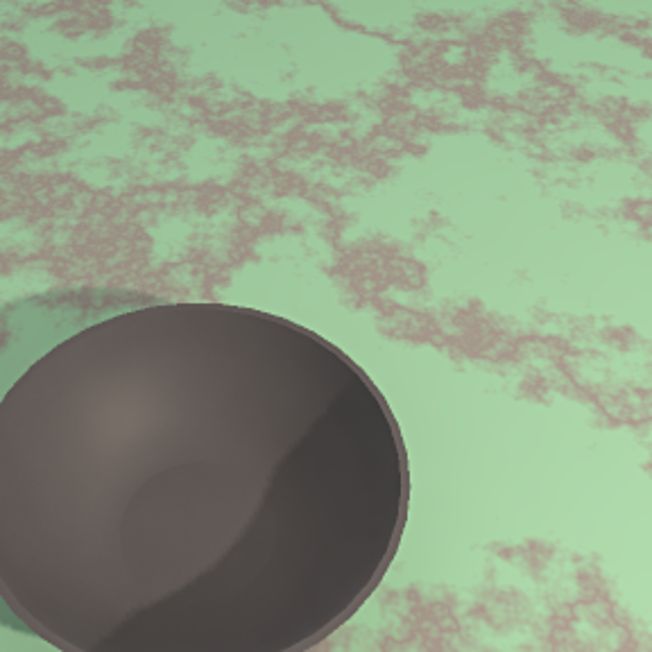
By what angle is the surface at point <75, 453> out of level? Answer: 46°.
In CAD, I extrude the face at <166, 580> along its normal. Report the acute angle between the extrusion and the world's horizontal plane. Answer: 90°.
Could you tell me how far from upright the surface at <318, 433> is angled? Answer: 40°.
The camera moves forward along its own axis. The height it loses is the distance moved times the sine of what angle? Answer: 50°.
